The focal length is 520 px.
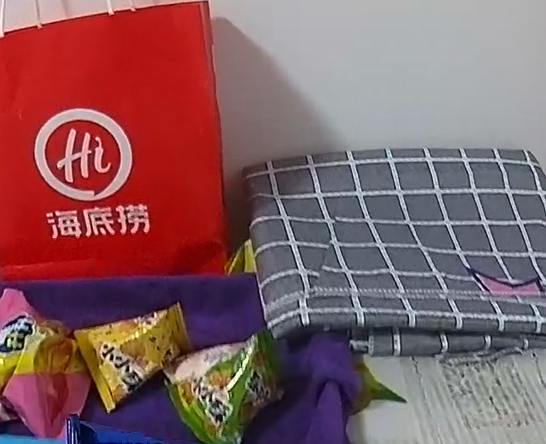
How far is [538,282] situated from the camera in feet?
1.494

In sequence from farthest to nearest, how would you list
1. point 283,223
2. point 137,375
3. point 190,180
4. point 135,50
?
point 283,223 → point 190,180 → point 135,50 → point 137,375

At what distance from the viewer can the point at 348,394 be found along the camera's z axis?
33.7 centimetres

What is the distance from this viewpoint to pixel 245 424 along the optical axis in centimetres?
32.3

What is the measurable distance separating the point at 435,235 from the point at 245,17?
0.278 m

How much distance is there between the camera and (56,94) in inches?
15.40

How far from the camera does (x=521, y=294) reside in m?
0.433

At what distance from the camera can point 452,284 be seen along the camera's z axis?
43.0 centimetres

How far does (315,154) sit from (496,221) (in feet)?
0.662

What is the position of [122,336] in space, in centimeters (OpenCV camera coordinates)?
(-11.0, 8.2, 36.2)

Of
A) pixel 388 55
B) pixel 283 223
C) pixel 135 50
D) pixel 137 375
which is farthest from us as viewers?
pixel 388 55

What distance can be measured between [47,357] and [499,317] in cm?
35.8

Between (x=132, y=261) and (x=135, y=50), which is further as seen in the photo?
(x=132, y=261)

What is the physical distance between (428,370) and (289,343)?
0.119m

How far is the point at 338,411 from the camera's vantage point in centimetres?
32.1

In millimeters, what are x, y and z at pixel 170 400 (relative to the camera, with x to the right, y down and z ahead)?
(-75, 130, 359)

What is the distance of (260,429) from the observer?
13.21 inches

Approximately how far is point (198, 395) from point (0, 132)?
0.908ft

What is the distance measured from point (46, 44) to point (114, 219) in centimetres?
16.7

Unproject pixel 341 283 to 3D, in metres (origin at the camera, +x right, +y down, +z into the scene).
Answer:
(0.055, 0.047, 0.415)

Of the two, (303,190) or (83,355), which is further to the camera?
(303,190)

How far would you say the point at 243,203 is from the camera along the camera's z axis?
1.846 feet
